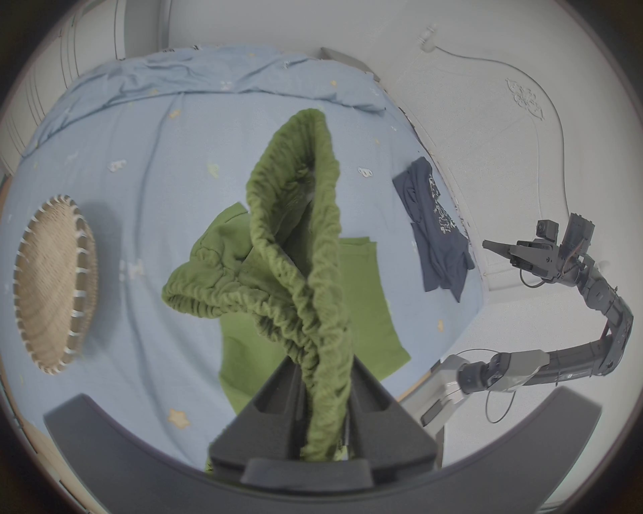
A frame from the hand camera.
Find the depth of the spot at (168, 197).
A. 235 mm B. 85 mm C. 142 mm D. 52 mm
A
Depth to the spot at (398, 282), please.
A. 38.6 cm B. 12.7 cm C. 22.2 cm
A
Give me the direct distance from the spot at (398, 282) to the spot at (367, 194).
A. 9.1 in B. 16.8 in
A
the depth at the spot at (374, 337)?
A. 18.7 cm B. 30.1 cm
B
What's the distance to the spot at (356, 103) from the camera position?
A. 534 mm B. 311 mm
A
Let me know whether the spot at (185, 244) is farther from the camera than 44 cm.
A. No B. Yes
A
